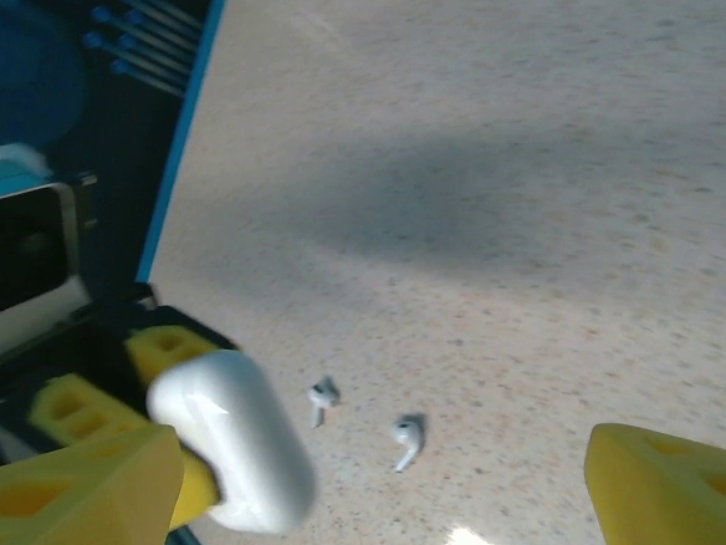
Q1. Pixel (103, 361) is how far from the camera? Tell me briefly.
A1. Close to 19.1 centimetres.

Q2. the camera and pixel (615, 380) more than 50 centimetres apart?
A2. no

Q3. Checking: how far is pixel (461, 174) from my camera right now? Tell me briefly.
A3. Estimated at 32.5 centimetres.

Q4. Which is farther from the spot the photo was taken from, pixel (19, 492) or pixel (239, 414)? Tell me briefly.
A4. That would be pixel (239, 414).

Q5. Distance of pixel (112, 8) from the lens? Tell me briefly.
A5. It's roughly 67.1 centimetres from the lens.

